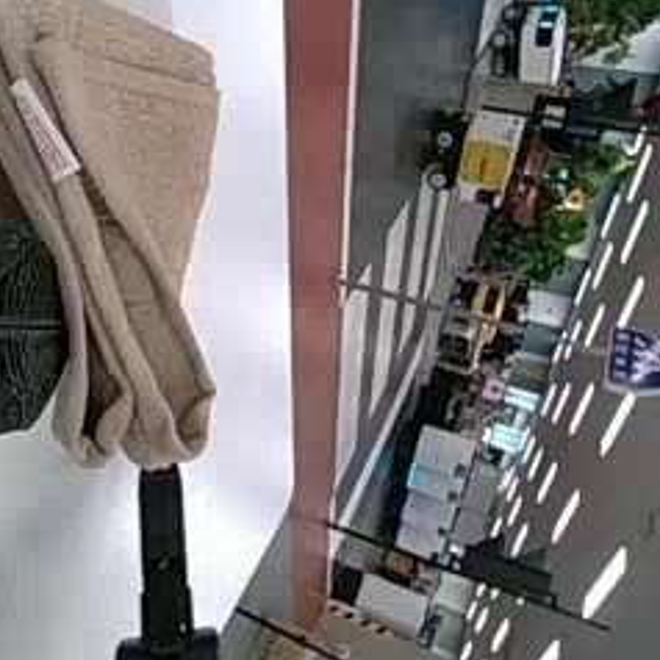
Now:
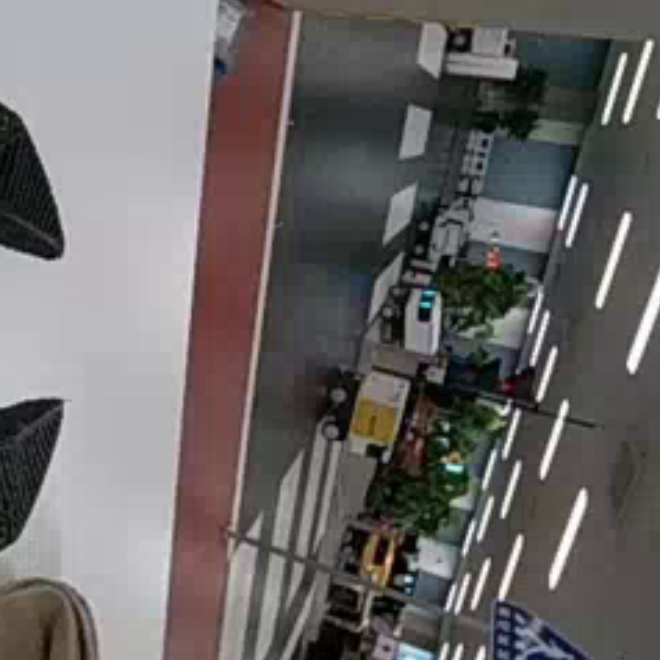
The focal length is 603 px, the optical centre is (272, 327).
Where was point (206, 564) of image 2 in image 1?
[320, 317]
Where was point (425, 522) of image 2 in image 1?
[537, 272]
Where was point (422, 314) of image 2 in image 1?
[542, 37]
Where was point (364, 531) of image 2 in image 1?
[474, 281]
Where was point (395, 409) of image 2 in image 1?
[508, 148]
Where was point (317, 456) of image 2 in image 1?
[424, 206]
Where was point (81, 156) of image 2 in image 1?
out of view
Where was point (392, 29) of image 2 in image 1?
out of view
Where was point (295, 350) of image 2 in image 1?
[395, 89]
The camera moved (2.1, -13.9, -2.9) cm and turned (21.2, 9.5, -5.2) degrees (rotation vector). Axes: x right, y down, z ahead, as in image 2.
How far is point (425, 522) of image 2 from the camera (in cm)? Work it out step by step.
In image 1: (537, 272)
Lens distortion: small
Corrected for the turn = (537, 272) rotated by (-21.2, -9.5, 5.2) degrees = (426, 517)
Shift in y = 517 - 522 = -5 px, too small to triangulate
Depth by eye ≈ 1009.7 cm
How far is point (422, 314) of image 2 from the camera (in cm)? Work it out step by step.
In image 1: (542, 37)
Lens distortion: small
Corrected for the turn = (542, 37) rotated by (-21.2, -9.5, 5.2) degrees = (423, 305)
Shift in y = 305 - 314 = -9 px, too small to triangulate
Depth by eye ≈ 733.6 cm
